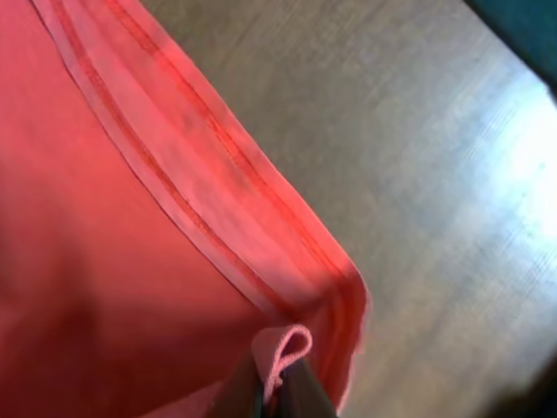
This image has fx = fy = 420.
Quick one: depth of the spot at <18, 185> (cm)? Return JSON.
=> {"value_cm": 22.6}
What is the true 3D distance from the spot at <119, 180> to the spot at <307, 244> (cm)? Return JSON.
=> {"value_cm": 10.7}
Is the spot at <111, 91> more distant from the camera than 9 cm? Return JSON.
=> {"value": true}
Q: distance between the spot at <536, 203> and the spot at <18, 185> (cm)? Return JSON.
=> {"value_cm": 27.9}
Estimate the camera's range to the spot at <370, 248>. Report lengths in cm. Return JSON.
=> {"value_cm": 22.8}
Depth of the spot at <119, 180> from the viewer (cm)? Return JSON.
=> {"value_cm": 22.5}
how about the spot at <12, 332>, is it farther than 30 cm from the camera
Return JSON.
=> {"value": false}
